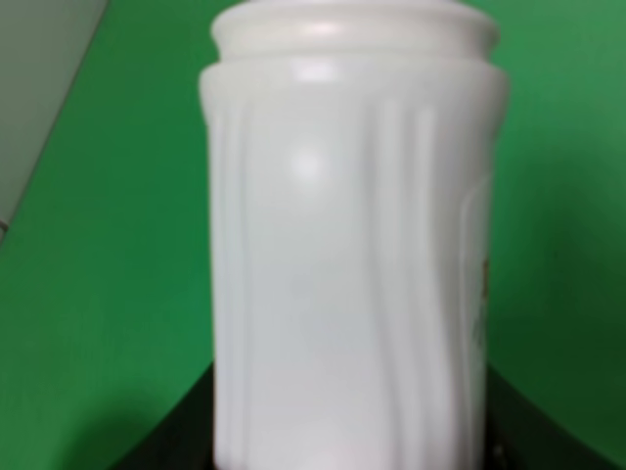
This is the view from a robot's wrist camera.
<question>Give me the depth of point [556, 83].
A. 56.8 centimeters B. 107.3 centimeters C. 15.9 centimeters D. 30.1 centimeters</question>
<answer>D. 30.1 centimeters</answer>
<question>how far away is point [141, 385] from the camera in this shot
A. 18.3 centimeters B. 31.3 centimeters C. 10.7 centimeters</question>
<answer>B. 31.3 centimeters</answer>
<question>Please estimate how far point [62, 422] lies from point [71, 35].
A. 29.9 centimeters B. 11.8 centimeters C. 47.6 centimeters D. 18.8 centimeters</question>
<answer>A. 29.9 centimeters</answer>
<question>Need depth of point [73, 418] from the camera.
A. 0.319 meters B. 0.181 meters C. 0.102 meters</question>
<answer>A. 0.319 meters</answer>
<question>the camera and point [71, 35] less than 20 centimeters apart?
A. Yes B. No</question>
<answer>B. No</answer>
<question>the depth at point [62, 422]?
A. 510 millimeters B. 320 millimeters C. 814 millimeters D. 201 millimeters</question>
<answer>B. 320 millimeters</answer>
